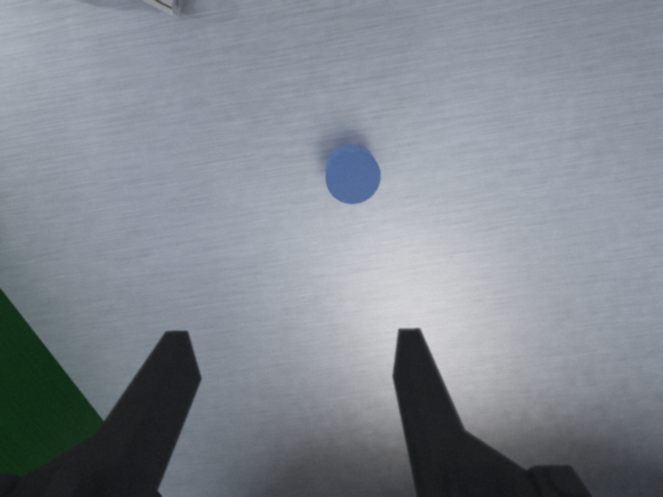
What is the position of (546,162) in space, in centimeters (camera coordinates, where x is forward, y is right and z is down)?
(29.9, 19.1, -7.6)

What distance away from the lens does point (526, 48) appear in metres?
0.256

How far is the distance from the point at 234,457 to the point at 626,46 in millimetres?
645

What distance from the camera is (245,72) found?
25.8 centimetres

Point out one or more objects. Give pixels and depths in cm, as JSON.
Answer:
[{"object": "cylinder", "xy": [352, 174], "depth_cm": 27.3}]

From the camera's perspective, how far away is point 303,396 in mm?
441

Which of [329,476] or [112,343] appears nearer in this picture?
[112,343]

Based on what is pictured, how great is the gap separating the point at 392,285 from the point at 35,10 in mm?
363

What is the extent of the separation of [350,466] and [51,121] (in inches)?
22.35

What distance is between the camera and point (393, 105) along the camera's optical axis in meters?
0.273

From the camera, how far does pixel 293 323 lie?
0.381m

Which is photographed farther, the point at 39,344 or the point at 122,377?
the point at 39,344

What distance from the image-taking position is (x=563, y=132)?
0.287 metres

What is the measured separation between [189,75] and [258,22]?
6.6 centimetres

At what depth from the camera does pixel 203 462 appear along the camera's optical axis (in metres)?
0.507

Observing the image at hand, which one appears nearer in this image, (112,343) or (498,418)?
(112,343)

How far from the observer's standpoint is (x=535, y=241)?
0.338 meters

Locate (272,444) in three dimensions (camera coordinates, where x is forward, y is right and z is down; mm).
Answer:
(490, -86, 284)
